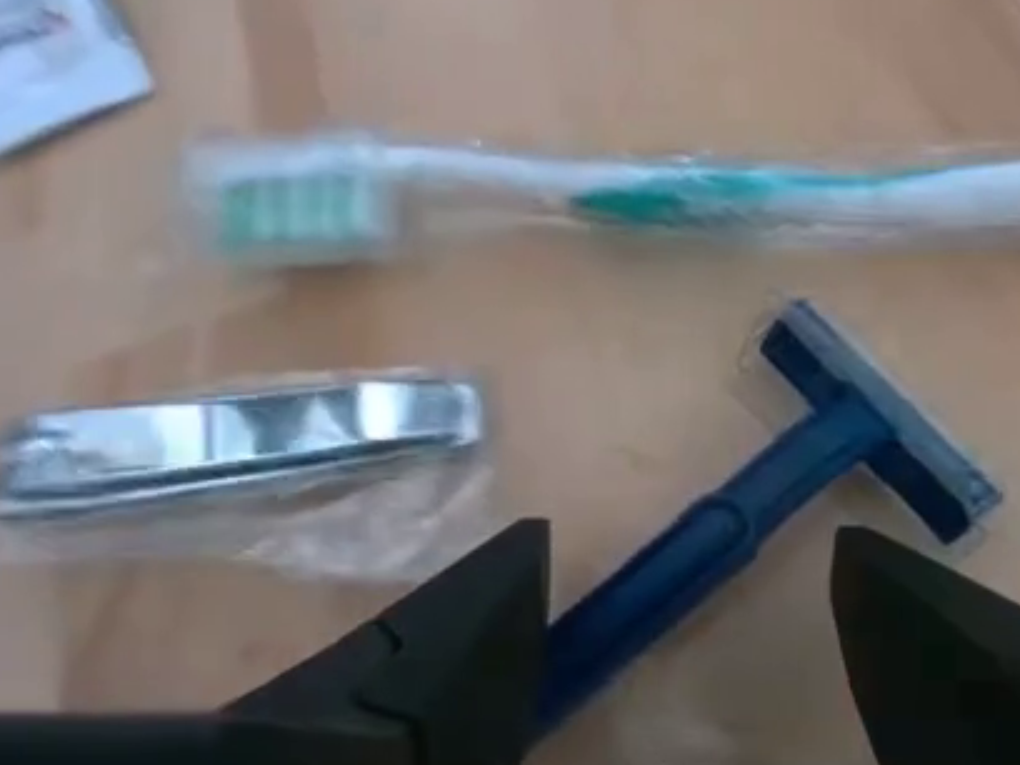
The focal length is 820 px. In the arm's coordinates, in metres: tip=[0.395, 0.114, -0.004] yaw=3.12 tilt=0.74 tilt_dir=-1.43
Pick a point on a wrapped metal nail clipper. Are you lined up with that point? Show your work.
Wrapped metal nail clipper: pixel (238, 436)
Where the gripper would land if lowered straight down: (708, 551)
Gap right in the picture ≈ -0.071 m
Gap up in the picture ≈ 0.019 m
Picture right, in the arm's axes = (cos(yaw), sin(yaw)) = (cos(3.12), sin(3.12)) = (-1.000, 0.022)
Picture up, in the arm's axes = (-sin(yaw), cos(yaw)) = (-0.022, -1.000)
Move = gap right · picture right + gap up · picture up = -0.071 · (-1.000, 0.022) + 0.019 · (-0.022, -1.000) = (0.071, -0.021) m
Target = tip + move = (0.395, 0.114) + (0.071, -0.021) = (0.466, 0.093) m
Length of the move = √(0.071² + (-0.021)²) = 0.074 m
Lined up (within 0.02 m)? 0.074 ≥ 0.02, so no
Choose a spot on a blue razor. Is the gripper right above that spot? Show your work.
Blue razor: pixel (808, 468)
Where the gripper would land if lowered straight down: (708, 551)
Gap right in the picture ≈ 0.014 m
Gap up in the picture ≈ 0.010 m
Picture right, in the arm's axes = (cos(yaw), sin(yaw)) = (cos(3.12), sin(3.12)) = (-1.000, 0.022)
Picture up, in the arm's axes = (-sin(yaw), cos(yaw)) = (-0.022, -1.000)
Move = gap right · picture right + gap up · picture up = 0.014 · (-1.000, 0.022) + 0.010 · (-0.022, -1.000) = (-0.014, -0.010) m
Target = tip + move = (0.395, 0.114) + (-0.014, -0.010) = (0.381, 0.104) m
Length of the move = √((-0.014)² + (-0.010)²) = 0.017 m
Lined up (within 0.02 m)? 0.017 < 0.02, so yes
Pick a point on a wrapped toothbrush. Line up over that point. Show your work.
Wrapped toothbrush: pixel (688, 186)
Where the gripper would land if lowered straight down: (708, 551)
Gap right in the picture ≈ -0.002 m
Gap up in the picture ≈ 0.059 m
Picture right, in the arm's axes = (cos(yaw), sin(yaw)) = (cos(3.12), sin(3.12)) = (-1.000, 0.022)
Picture up, in the arm's axes = (-sin(yaw), cos(yaw)) = (-0.022, -1.000)
Move = gap right · picture right + gap up · picture up = -0.002 · (-1.000, 0.022) + 0.059 · (-0.022, -1.000) = (0.001, -0.059) m
Target = tip + move = (0.395, 0.114) + (0.001, -0.059) = (0.396, 0.055) m
Length of the move = √(0.001² + (-0.059)²) = 0.059 m
Lined up to begin with (within 0.02 m)? 0.059 ≥ 0.02, so no
